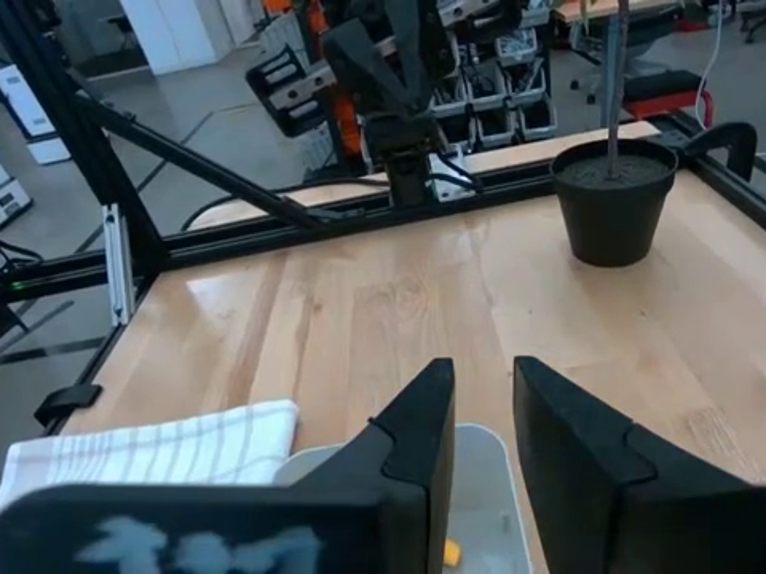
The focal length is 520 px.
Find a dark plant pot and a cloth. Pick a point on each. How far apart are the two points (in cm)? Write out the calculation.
Dark plant pot: pixel (612, 208), depth ≈ 48.1 cm
Cloth: pixel (225, 447), depth ≈ 41.0 cm
Gap in the image plane ≈ 39.0 cm
Depth gap = 48.1 - 41.0 = 7.1 cm
Straight-line distance = √(gap in the image plane² + depth gap²) = √(39.0² + 7.1²) = 39.6 cm
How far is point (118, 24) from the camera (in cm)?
515.0
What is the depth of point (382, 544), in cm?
3.5
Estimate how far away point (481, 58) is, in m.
2.312
